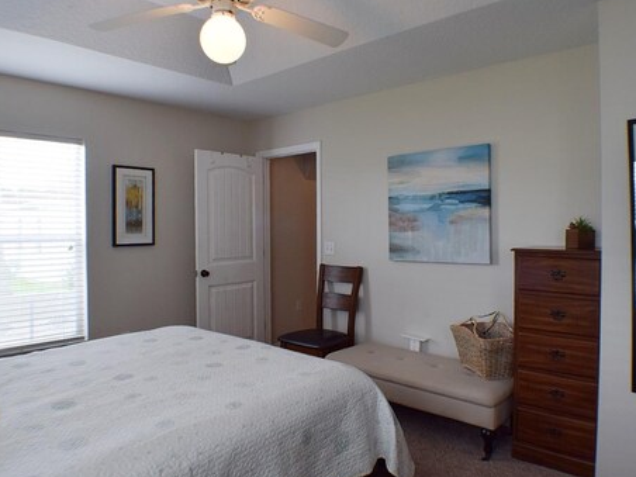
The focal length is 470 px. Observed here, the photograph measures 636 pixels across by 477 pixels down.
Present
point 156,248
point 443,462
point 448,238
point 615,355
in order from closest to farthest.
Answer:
point 615,355 → point 443,462 → point 448,238 → point 156,248

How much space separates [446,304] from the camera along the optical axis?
3450 millimetres

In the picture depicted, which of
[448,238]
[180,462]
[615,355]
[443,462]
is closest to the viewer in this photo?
[180,462]

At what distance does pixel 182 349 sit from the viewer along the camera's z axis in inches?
96.5

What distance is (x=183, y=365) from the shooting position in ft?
7.18

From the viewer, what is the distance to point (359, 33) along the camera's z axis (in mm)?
2724

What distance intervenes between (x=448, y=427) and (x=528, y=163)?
1.84 m

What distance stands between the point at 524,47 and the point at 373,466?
8.17ft

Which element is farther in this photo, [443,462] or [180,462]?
[443,462]

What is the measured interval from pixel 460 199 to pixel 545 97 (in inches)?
33.0

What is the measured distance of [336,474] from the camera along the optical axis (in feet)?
5.81

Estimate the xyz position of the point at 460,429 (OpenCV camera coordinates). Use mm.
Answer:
(955, 1275, 3134)

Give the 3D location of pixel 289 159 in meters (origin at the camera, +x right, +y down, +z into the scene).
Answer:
(-0.31, -0.87, 5.22)

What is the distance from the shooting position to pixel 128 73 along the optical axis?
329cm

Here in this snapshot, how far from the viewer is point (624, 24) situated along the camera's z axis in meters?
2.17

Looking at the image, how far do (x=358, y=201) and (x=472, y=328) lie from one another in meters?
1.45

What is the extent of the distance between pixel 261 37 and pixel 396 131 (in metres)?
1.24

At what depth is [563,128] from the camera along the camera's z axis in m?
2.89

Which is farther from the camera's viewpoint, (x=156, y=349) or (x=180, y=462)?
(x=156, y=349)

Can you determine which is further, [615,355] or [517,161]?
[517,161]

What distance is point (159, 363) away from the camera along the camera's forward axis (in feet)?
7.26

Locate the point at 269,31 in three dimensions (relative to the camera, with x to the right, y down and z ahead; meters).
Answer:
(-0.32, -1.39, 3.15)

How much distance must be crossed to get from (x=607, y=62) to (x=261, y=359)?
7.18 ft
